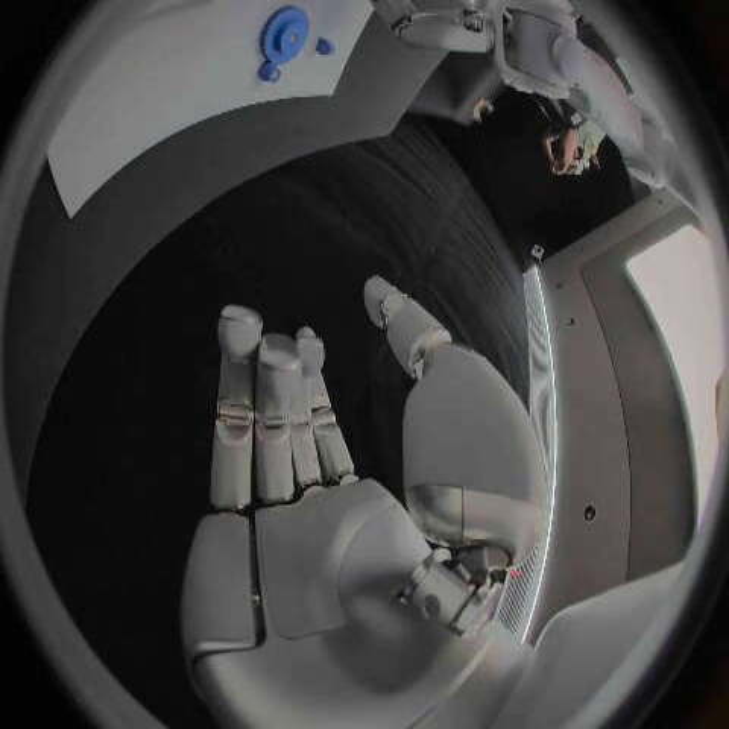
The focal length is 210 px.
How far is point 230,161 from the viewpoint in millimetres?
199

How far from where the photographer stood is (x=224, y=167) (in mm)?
198

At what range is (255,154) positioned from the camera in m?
0.229

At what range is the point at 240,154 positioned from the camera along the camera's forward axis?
204 mm

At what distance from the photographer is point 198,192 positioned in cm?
18.7

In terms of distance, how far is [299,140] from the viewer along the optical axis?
28.4 centimetres
